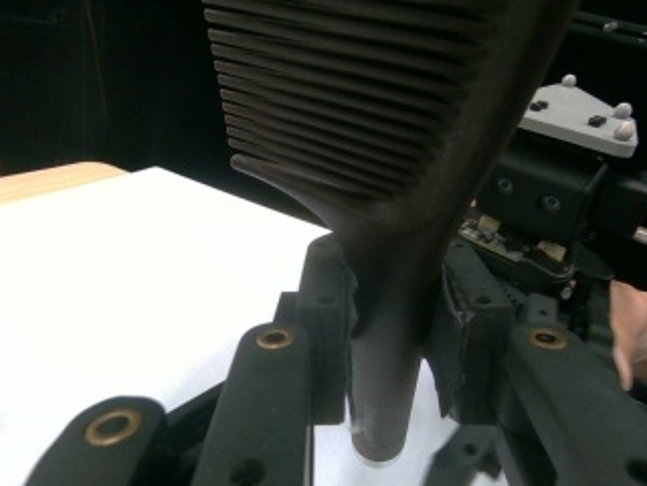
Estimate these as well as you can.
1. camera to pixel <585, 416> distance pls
roughly 52mm
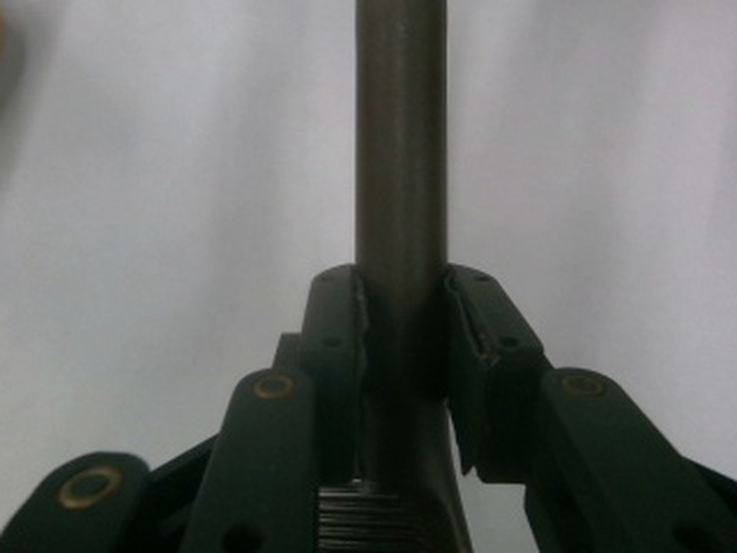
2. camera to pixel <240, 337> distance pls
roughly 156mm
